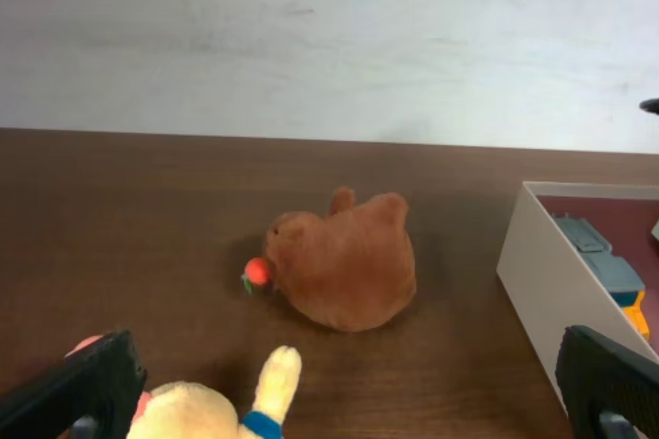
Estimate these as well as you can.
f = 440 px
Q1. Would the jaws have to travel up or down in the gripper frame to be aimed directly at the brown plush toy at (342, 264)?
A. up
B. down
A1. B.

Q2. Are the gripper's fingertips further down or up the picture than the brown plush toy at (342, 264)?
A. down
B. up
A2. A.

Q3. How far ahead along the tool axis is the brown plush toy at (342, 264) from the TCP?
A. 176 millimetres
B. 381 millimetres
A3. A.

